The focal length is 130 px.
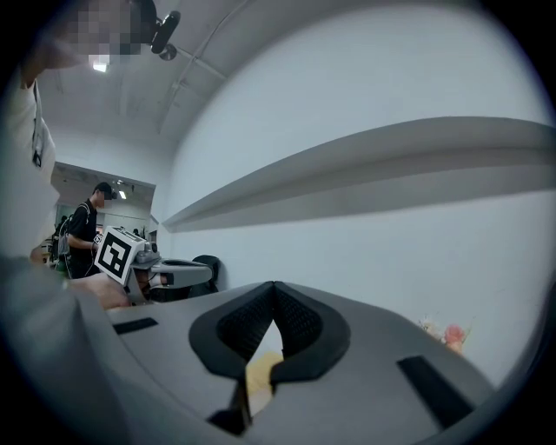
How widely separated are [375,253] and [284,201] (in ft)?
1.253

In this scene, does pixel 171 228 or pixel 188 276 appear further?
pixel 171 228

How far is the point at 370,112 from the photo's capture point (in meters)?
0.221

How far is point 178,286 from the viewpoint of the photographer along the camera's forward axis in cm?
16.3

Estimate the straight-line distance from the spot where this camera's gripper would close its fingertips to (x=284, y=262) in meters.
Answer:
0.421

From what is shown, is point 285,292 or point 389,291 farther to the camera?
point 389,291

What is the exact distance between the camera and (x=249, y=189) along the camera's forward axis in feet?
1.909

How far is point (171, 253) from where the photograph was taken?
5.657ft

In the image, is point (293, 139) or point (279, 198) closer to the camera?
point (293, 139)

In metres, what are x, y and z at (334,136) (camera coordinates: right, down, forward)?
(0.138, -0.202, 0.272)

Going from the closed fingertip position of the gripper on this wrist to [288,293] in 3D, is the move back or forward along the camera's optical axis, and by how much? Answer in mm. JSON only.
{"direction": "back", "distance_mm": 19}

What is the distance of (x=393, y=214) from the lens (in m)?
0.308

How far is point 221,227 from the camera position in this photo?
2.672 ft

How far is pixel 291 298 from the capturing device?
84 millimetres

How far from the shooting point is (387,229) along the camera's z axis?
31.7 centimetres

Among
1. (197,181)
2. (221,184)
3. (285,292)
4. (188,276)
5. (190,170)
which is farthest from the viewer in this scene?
(190,170)

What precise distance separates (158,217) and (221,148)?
2.141 meters

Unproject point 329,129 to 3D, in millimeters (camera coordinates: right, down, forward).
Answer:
(131, -229, 282)

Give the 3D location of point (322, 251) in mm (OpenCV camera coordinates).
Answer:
(152, 109, 426)

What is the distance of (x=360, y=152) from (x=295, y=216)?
0.310 meters

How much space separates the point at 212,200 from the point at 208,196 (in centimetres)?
6.3

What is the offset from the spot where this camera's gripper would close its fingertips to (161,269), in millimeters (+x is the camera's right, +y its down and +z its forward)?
(-170, 24, 47)

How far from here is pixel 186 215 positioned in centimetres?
115.0

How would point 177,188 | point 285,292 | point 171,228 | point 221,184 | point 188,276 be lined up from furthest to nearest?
1. point 171,228
2. point 177,188
3. point 221,184
4. point 188,276
5. point 285,292

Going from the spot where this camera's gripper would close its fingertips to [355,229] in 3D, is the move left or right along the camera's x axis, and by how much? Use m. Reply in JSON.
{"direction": "right", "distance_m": 0.248}

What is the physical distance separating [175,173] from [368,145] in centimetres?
203.7

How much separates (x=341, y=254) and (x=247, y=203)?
51.4cm
